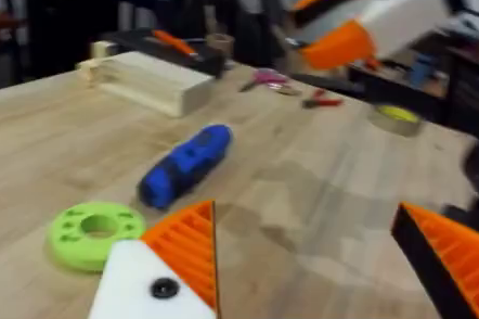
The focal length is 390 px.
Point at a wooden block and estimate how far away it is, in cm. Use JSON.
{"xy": [168, 87], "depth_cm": 67.9}
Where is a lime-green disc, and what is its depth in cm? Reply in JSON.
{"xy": [93, 224], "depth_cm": 39.7}
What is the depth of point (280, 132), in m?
0.701
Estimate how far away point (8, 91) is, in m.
0.660
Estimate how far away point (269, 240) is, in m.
0.442
